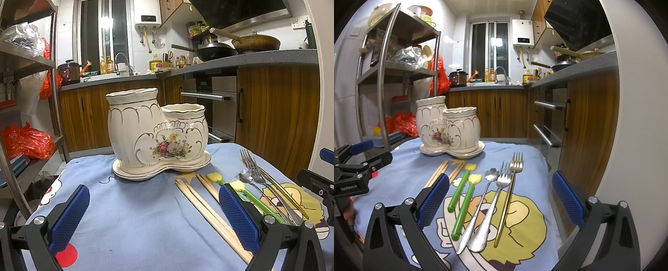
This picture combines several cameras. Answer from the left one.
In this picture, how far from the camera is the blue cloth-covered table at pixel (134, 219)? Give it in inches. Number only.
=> 7.0
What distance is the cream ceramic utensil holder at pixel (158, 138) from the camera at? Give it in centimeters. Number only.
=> 24.3
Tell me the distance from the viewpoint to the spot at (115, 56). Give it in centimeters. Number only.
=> 192.0
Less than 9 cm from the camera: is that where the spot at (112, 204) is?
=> no
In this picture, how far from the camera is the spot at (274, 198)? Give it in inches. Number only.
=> 7.5
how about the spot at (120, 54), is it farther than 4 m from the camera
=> no
